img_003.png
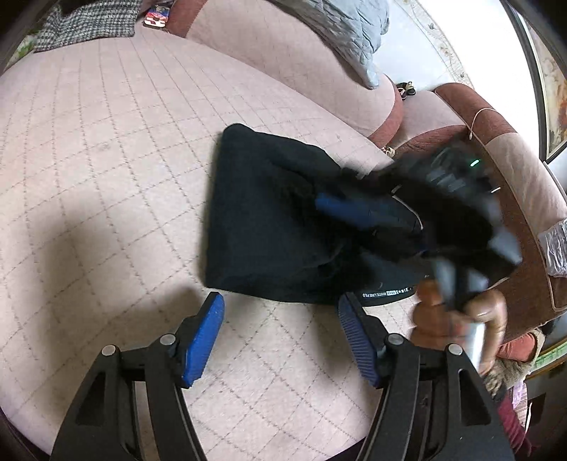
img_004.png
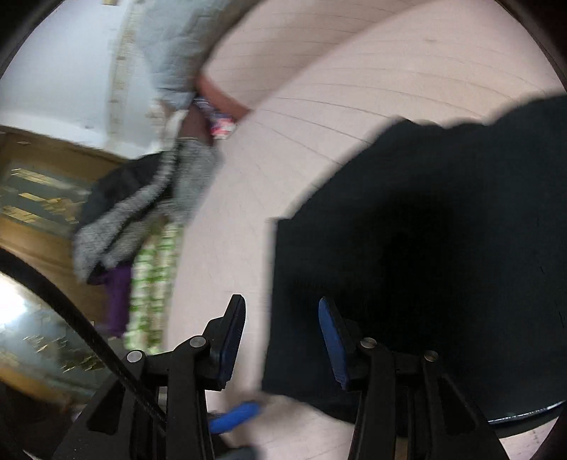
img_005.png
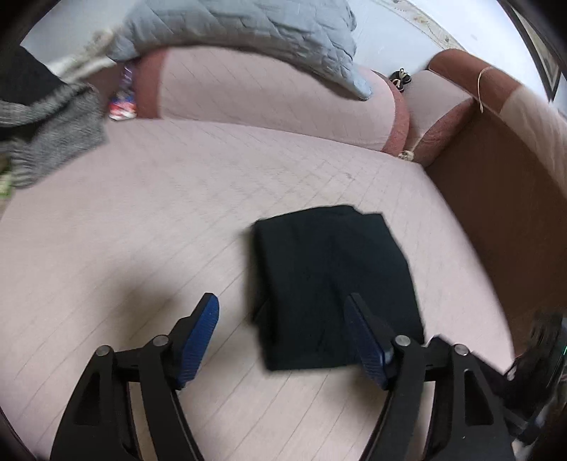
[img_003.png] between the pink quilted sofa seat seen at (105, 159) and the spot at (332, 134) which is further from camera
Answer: Probably the spot at (332, 134).
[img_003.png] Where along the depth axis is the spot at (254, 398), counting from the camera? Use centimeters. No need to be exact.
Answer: 13 cm.
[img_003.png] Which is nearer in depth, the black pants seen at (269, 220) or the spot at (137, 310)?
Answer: the spot at (137, 310)
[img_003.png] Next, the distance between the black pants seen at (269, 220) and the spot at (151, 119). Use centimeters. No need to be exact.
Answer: ~17 cm
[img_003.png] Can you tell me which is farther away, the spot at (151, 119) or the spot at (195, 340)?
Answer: The spot at (151, 119) is further.
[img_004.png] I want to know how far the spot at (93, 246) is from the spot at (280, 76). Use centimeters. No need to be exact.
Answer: They're about 65 cm apart.
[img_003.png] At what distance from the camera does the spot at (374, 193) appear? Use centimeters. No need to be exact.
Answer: I'd estimate 14 cm.
